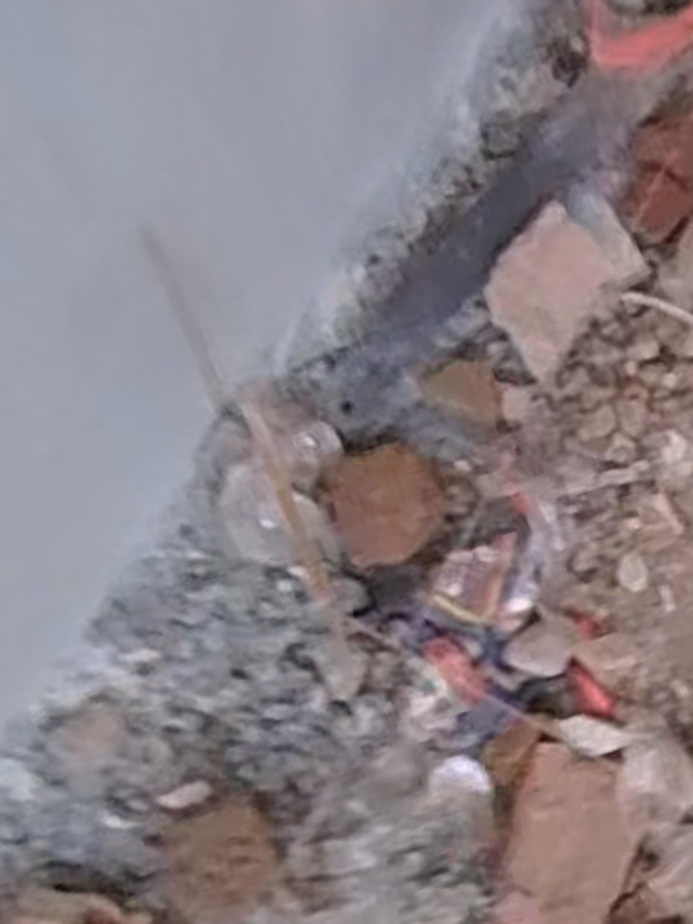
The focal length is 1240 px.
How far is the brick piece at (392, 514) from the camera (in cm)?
96.7
